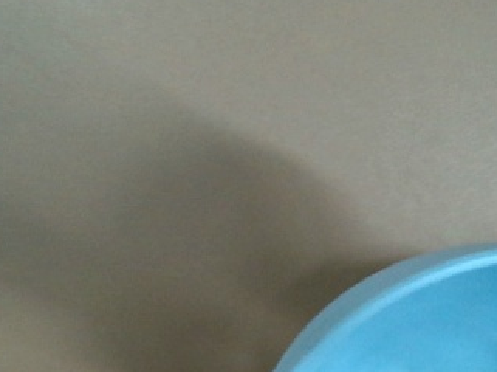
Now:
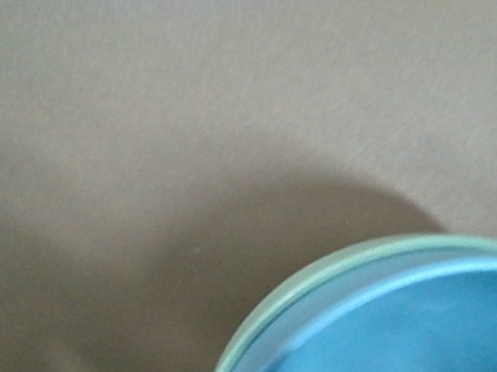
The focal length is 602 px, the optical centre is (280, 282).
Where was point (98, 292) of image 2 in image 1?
[265, 347]
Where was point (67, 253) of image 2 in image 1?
[245, 325]
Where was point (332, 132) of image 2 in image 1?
[406, 229]
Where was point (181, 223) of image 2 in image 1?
[315, 298]
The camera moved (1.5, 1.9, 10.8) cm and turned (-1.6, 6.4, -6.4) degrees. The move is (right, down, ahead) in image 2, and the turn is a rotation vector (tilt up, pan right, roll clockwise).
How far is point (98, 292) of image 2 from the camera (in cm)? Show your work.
In image 1: (265, 347)
Lens distortion: small
With the camera's turn undone = (265, 347) rotated by (1.6, -6.4, 6.4) degrees = (191, 325)
Parallax in x = 191 − 98 = 93 px
Pixels from centre = 191 − 280 = -89 px
Depth = (focal length × move right − pixels from centre × move ahead) / parallax = (602 × 1.5 − (-89) × 10.8) / 93 = (903 − (-961.2)) / 93 = 1864.2 / 93 = 20.0 cm
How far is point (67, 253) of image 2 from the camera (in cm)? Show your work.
In image 1: (245, 325)
Lens distortion: small
With the camera's turn undone = (245, 325) rotated by (1.6, -6.4, 6.4) degrees = (173, 301)
Parallax in x = 173 − 67 = 106 px
Pixels from centre = 173 − 280 = -107 px
Depth = (focal length × move right − pixels from centre × move ahead) / parallax = (602 × 1.5 − (-107) × 10.8) / 106 = (903 − (-1155.6)) / 106 = 2058.6 / 106 = 19.4 cm
